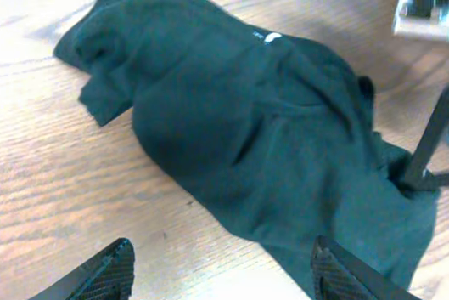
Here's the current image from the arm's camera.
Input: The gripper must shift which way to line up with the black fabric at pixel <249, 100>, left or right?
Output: Right.
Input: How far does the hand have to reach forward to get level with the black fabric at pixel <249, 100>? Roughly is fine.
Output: 20cm.
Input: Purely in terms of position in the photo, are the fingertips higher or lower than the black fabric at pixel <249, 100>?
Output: Lower.
